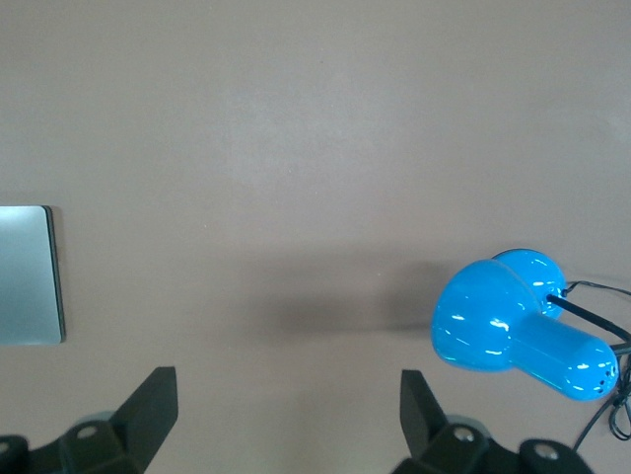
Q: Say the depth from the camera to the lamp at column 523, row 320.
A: ~12.9 inches
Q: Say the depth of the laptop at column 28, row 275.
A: ~22.1 inches
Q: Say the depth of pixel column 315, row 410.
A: ~23.8 inches
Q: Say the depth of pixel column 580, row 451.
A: ~24.3 inches
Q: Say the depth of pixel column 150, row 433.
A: ~5.0 inches
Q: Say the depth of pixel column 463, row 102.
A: ~21.3 inches
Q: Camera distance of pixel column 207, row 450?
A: ~24.2 inches
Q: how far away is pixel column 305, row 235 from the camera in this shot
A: ~22.3 inches
